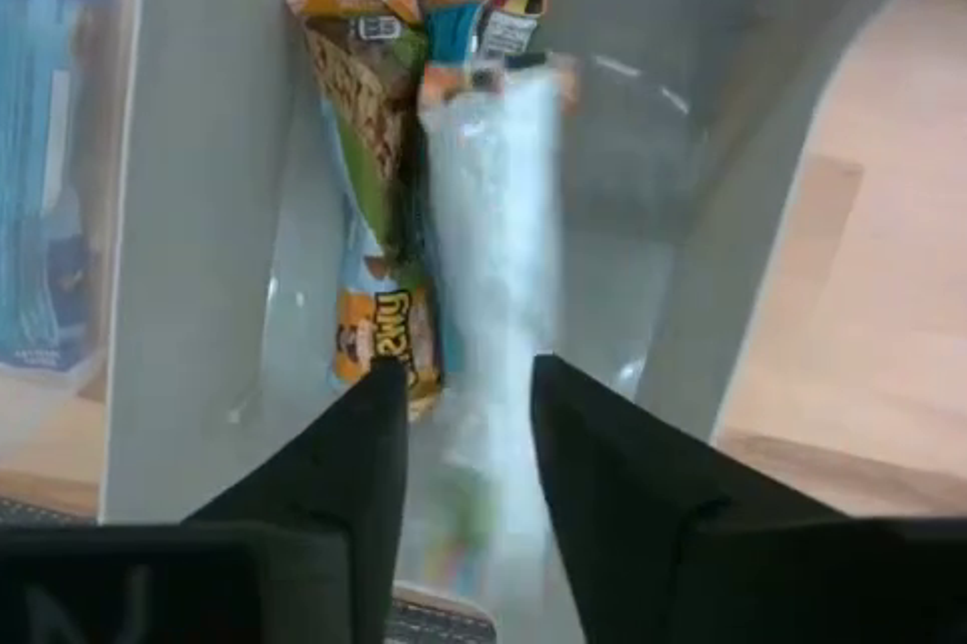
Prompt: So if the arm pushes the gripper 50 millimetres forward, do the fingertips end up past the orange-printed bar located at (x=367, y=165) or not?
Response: No

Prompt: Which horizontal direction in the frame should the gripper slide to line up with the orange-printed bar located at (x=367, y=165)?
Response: left

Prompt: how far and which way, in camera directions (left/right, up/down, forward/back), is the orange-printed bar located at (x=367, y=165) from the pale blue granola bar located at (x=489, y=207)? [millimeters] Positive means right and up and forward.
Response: -33, 12, 8

